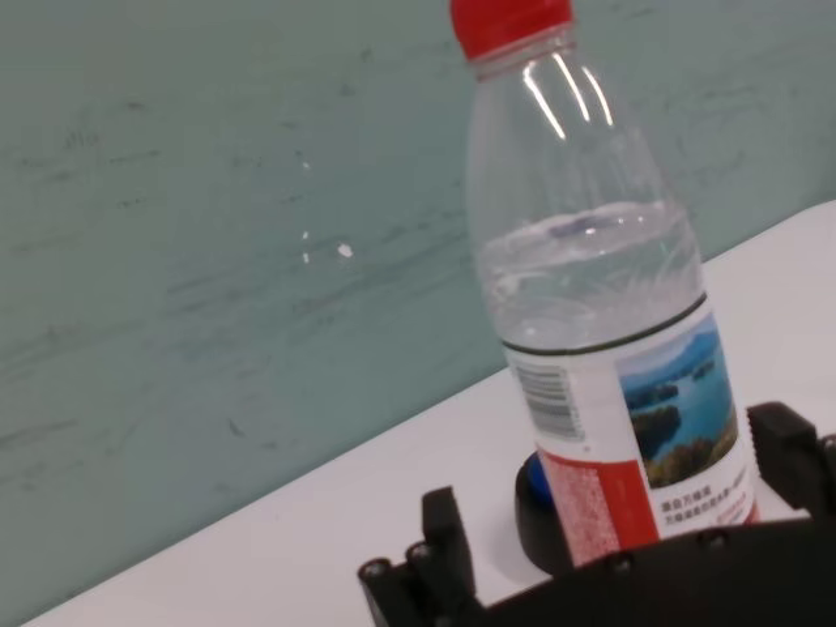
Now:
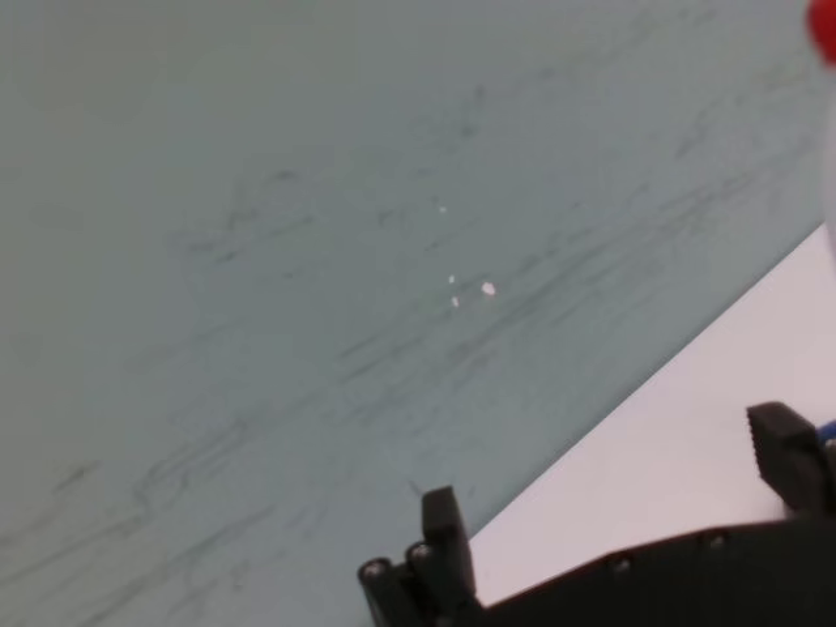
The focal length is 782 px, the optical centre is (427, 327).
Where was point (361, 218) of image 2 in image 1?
[213, 161]
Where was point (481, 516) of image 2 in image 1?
[300, 469]
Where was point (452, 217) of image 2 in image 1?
[316, 175]
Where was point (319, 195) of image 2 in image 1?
[169, 131]
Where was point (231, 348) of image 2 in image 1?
[52, 263]
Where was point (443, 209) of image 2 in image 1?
[307, 166]
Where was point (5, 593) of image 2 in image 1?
out of view
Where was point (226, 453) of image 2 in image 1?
[32, 362]
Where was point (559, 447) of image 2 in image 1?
[400, 415]
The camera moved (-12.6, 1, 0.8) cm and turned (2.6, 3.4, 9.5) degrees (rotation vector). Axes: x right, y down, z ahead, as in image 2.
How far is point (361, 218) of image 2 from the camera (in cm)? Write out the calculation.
Same point in image 1: (213, 161)
Lens distortion: small
With the camera's turn undone = (213, 161) rotated by (-2.6, -3.4, -9.5) degrees = (142, 237)
Shift in x = 142 - 361 = -219 px
Pixels from centre = 142 - 427 = -285 px
Depth = (focal length · move right - pixels from centre · move ahead) / shift = (782 · (-12.6) - (-285) · 0.8) / (-219) = (-9853.2 - (-228)) / (-219) = -9625.2 / (-219) = 44.0 cm
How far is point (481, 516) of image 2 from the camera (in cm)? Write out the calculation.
Same point in image 1: (300, 469)
Lens distortion: small
With the camera's turn undone = (300, 469) rotated by (-2.6, -3.4, -9.5) degrees = (279, 531)
Shift in x = 279 - 481 = -202 px
Pixels from centre = 279 - 427 = -148 px
Depth = (focal length · move right - pixels from centre · move ahead) / shift = (782 · (-12.6) - (-148) · 0.8) / (-202) = (-9853.2 - (-118.4)) / (-202) = -9734.8 / (-202) = 48.2 cm
